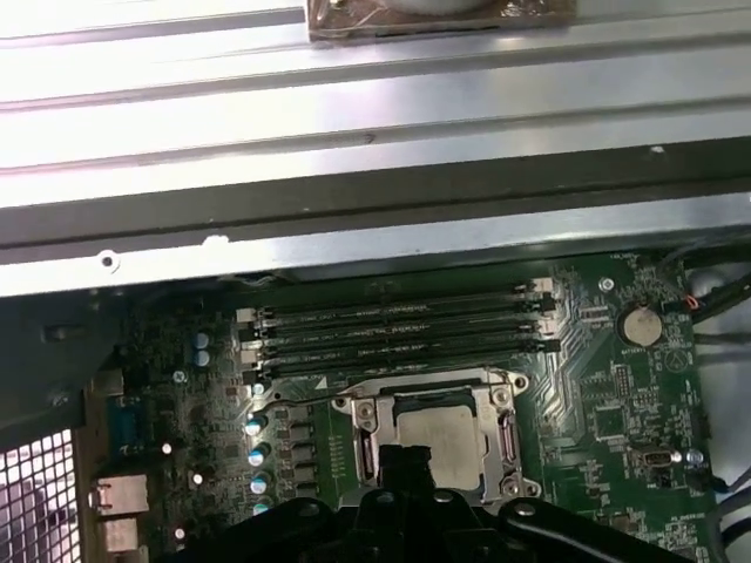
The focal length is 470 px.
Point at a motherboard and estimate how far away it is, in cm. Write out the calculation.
Pixel: (543, 378)
Edge pixels: (112, 399), (702, 408)
Span in the image = sqrt((702 - 112)^2 + (408 - 399)^2) = 590 px
Actual span ≈ 30.7 cm
Distance from the camera = focal length * actual span / span in the image = 470 * 30.7 / 590 = 24.5 cm
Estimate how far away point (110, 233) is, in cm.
9.6
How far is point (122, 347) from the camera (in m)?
0.237
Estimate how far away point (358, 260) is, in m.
0.098
